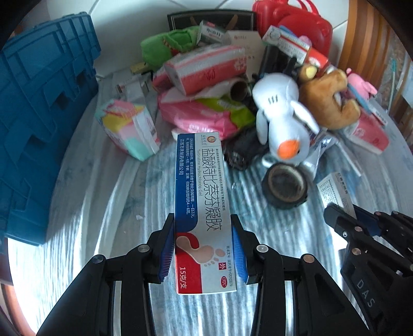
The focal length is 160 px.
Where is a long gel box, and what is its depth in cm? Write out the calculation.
Location: (199, 206)
Opposite edges: (174, 215), (229, 212)
Span in the image = √((229 - 174)² + (215 - 212)²) = 55 px
True span ≈ 3.7 cm
Depth = focal length · true span / span in the image = 160 · 3.7 / 55 = 10.8 cm
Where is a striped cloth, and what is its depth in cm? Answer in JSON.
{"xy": [103, 206], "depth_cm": 17.8}
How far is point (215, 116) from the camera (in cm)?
19.2
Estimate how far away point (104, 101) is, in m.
0.32
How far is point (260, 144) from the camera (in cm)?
18.0
